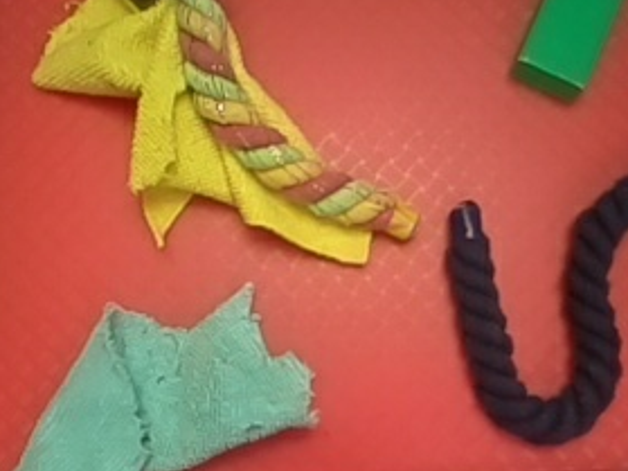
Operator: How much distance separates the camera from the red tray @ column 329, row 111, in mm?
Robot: 325 millimeters
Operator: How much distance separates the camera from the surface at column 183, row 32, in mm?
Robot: 309 millimeters
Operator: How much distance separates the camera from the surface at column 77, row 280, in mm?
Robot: 314 millimeters
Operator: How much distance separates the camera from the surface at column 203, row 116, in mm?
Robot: 310 millimeters
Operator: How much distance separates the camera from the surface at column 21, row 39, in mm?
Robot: 336 millimeters
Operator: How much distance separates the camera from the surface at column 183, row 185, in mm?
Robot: 310 millimeters
